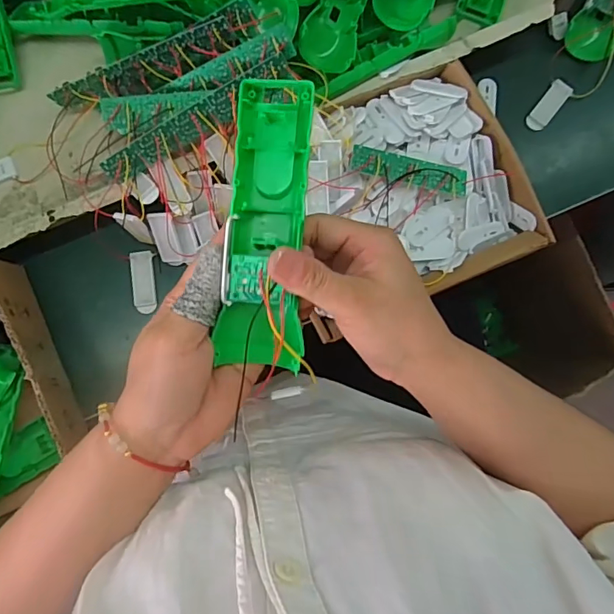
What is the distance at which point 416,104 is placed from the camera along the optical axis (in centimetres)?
41.4

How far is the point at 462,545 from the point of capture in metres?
0.24

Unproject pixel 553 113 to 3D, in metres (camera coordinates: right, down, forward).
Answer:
(0.239, -0.188, 0.470)

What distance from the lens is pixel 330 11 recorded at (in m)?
0.40

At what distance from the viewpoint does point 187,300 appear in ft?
0.84

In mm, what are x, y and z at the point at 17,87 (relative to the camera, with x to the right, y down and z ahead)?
(-265, -201, 422)

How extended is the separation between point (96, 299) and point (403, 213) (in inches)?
11.55

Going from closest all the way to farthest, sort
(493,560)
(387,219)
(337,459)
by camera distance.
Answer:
(493,560)
(337,459)
(387,219)

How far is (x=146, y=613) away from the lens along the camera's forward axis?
217 millimetres

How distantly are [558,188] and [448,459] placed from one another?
12.80 inches

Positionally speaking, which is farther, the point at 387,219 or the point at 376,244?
the point at 387,219

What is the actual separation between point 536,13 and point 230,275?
0.37 meters

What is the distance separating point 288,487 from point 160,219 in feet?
0.84

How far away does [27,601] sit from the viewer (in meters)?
0.24

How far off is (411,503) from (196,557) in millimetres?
108

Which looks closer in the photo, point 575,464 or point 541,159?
point 575,464

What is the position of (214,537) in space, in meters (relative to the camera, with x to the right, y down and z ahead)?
(-0.045, 0.112, 0.243)

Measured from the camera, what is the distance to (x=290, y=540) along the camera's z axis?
23.8 centimetres

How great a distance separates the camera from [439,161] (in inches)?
16.86

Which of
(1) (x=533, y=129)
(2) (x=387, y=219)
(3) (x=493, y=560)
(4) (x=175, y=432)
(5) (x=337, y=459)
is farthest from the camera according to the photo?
(1) (x=533, y=129)

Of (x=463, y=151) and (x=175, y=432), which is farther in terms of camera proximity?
(x=463, y=151)

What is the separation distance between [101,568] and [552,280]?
0.81 m

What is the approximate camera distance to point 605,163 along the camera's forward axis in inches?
18.53
